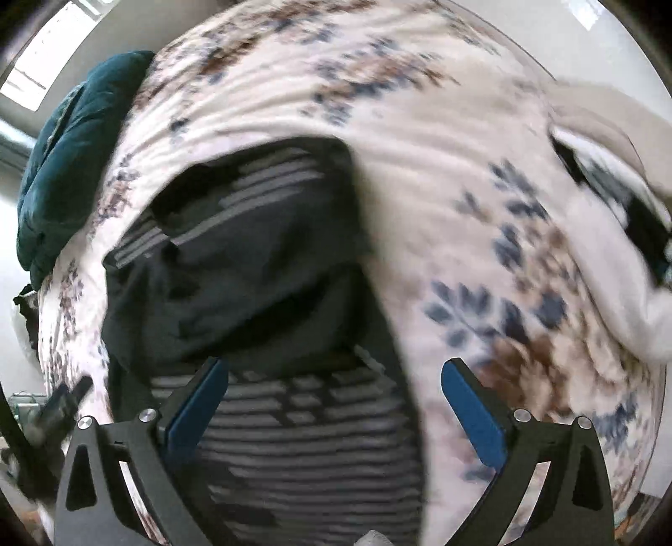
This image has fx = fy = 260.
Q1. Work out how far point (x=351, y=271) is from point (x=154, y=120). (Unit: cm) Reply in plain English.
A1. The real-world distance between point (x=351, y=271) and point (x=154, y=120) is approximately 66.0 cm.

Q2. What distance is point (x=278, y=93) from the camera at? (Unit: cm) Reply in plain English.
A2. The depth of point (x=278, y=93) is 31.7 cm.

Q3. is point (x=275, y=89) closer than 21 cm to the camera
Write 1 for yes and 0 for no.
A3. 0

